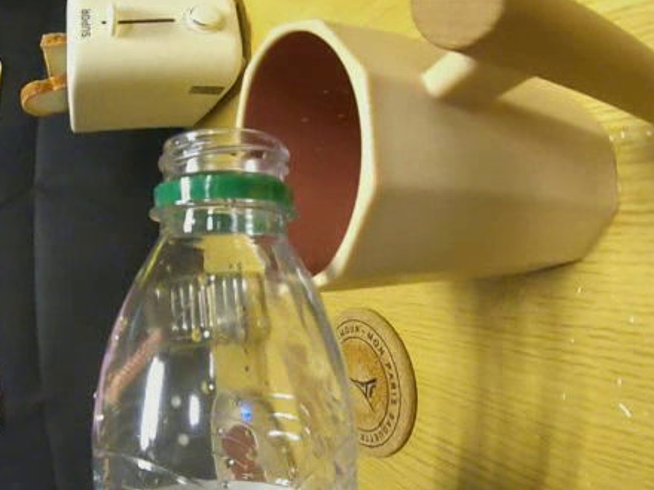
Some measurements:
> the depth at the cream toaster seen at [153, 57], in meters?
0.366 m.
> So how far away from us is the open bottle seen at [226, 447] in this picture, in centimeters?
8.3 cm.
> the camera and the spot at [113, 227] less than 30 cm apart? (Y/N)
N.
